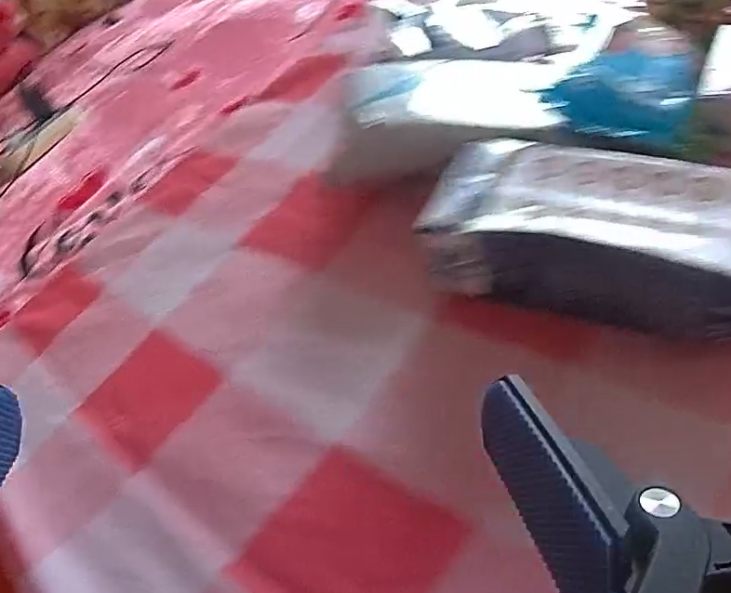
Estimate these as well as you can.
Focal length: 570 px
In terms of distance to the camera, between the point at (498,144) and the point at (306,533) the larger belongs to the point at (498,144).
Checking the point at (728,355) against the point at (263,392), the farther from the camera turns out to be the point at (263,392).
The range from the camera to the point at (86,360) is 25.1 centimeters.
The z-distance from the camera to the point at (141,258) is 29.3 centimeters.
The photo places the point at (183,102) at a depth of 73.5 centimeters.
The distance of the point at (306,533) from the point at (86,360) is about 15.1 centimeters.
